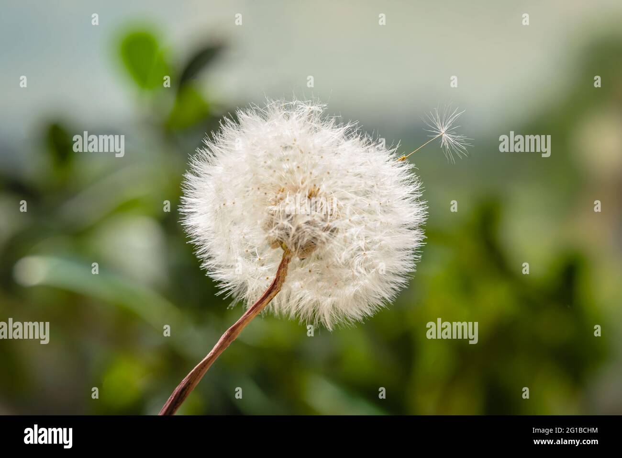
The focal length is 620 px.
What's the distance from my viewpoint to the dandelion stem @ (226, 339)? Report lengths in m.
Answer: 0.112 m
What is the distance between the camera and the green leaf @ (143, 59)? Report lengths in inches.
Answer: 10.0 in
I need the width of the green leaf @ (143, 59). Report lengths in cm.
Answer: 1.7 cm
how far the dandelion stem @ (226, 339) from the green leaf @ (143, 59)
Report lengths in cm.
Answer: 17.7 cm
